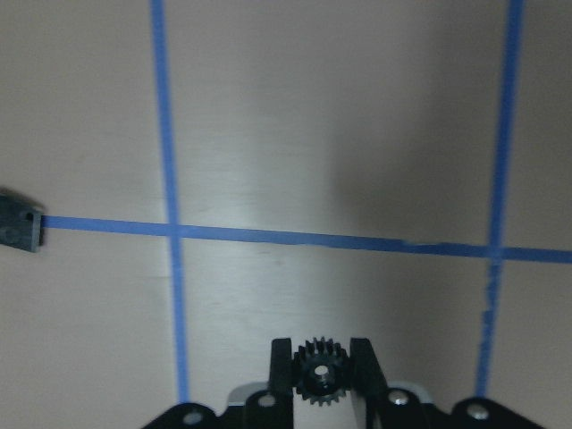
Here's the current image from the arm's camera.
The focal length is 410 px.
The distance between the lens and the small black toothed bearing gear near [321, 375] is 0.13 m.
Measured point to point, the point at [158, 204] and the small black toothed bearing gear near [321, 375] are 0.22 m apart.
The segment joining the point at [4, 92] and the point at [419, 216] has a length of 0.32 m.
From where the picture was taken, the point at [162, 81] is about 0.29 m away.
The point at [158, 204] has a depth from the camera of 0.31 m.
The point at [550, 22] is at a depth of 0.26 m.
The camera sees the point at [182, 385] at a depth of 0.35 m.
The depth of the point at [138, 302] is 0.33 m.
